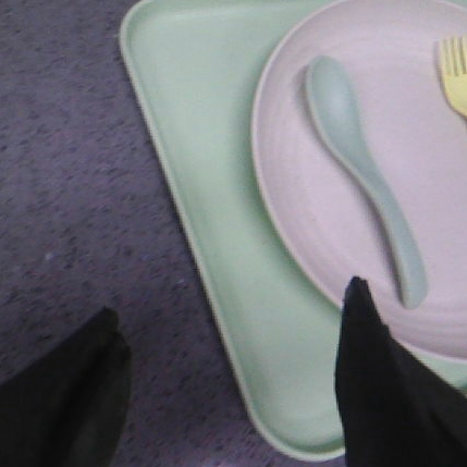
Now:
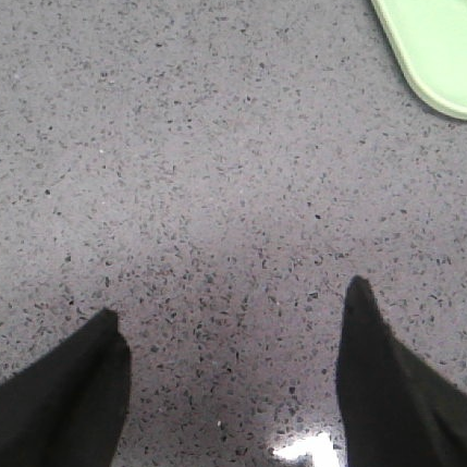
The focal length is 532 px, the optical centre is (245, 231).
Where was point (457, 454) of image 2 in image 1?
on the gripper
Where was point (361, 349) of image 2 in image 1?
on the gripper
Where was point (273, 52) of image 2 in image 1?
hidden
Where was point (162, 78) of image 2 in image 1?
out of view
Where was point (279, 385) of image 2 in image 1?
out of view
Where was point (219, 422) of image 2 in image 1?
out of view
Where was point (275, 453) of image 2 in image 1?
out of view
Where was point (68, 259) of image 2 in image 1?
out of view
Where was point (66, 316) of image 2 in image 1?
out of view
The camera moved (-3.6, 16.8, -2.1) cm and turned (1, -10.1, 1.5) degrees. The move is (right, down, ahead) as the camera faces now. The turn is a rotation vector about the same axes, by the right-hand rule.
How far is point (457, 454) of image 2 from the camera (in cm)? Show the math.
Match in image 1: it moves with the camera, so can't triangulate
Depth ≈ 7.4 cm
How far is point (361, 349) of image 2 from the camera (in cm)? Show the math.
Match in image 1: it moves with the camera, so can't triangulate
Depth ≈ 11.0 cm
